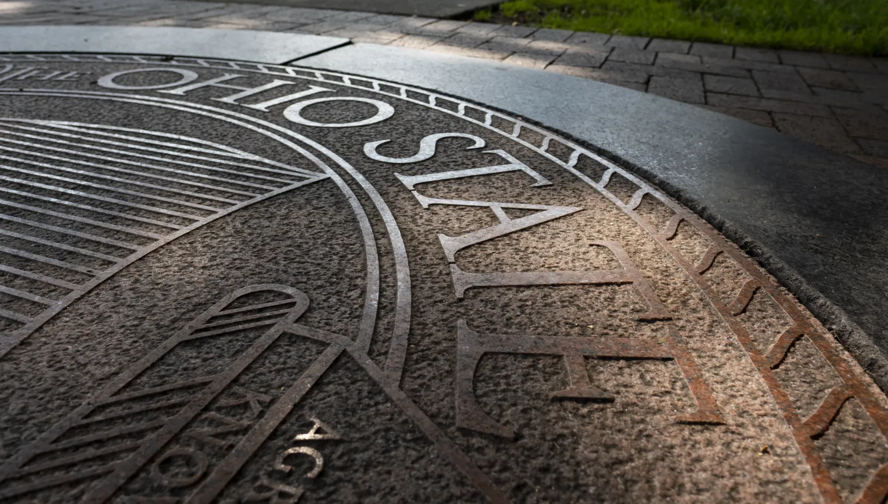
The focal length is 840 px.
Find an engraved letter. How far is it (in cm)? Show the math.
Location: (574, 370)
Endpoints: (456, 368), (699, 373)
Span in the image = √((699 − 456)² + (373 − 368)²) = 243 px
Real span ≈ 20.0 cm
Depth = focal length × real span ÷ span in the image = 840 × 20.0 ÷ 243 = 69.1 cm
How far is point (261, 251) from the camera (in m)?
0.815
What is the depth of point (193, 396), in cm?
63.3
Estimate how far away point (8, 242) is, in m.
0.822
